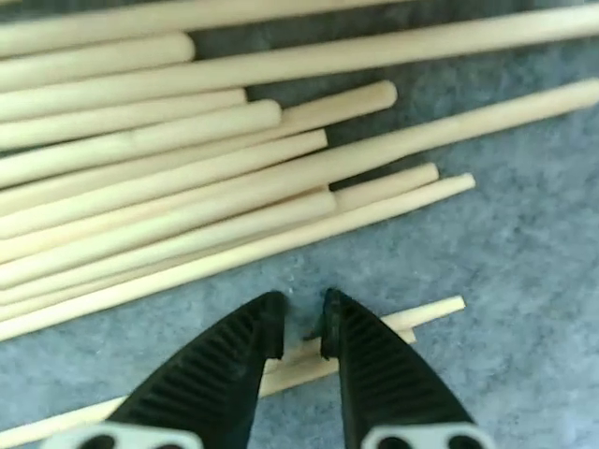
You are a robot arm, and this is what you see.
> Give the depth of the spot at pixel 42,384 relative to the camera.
5.1in
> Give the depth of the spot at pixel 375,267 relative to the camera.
4.6in
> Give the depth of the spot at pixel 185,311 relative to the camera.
4.7in
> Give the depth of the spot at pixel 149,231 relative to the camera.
4.0in
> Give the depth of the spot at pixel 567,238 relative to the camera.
4.5in
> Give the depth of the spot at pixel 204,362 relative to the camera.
3.7in
